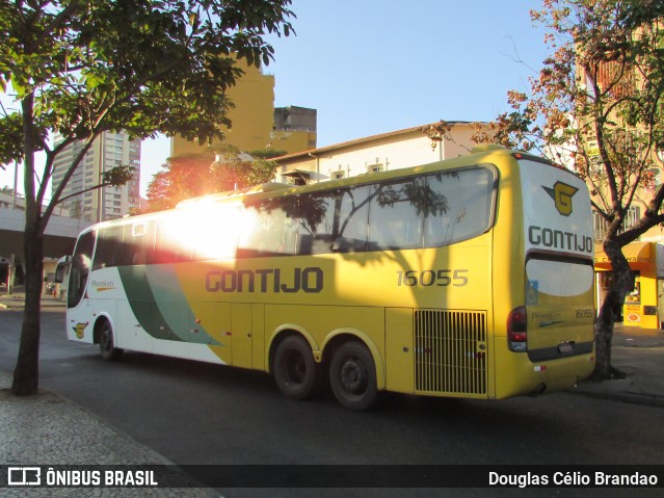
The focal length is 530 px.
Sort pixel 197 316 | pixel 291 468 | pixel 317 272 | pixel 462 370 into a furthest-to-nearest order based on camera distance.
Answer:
1. pixel 197 316
2. pixel 317 272
3. pixel 462 370
4. pixel 291 468

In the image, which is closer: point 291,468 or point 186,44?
point 291,468

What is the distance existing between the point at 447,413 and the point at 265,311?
10.6ft

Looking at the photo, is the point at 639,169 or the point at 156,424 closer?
the point at 156,424

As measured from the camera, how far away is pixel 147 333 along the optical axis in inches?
434

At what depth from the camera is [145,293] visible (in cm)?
1103

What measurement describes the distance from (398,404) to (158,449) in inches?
143

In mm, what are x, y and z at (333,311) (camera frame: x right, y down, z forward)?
(16, 895, 7551)

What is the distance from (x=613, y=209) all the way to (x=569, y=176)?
350cm

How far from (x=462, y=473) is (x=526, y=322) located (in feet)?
6.02

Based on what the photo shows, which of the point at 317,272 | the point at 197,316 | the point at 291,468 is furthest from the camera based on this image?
the point at 197,316

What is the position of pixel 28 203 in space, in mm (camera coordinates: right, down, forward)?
(-4532, -683, 7864)

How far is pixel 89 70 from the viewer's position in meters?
7.56

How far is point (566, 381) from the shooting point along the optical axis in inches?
251

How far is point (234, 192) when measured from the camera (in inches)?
390

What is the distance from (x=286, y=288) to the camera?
324 inches

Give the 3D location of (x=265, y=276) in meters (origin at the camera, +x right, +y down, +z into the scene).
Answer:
(-1.08, 0.44, 8.59)

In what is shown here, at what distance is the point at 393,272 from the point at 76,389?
228 inches

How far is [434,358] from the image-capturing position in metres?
6.30

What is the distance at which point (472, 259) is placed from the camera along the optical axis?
20.0 feet

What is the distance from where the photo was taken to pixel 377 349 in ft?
22.7

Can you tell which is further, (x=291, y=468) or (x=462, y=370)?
(x=462, y=370)

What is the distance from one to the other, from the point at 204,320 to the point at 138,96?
4.08 metres
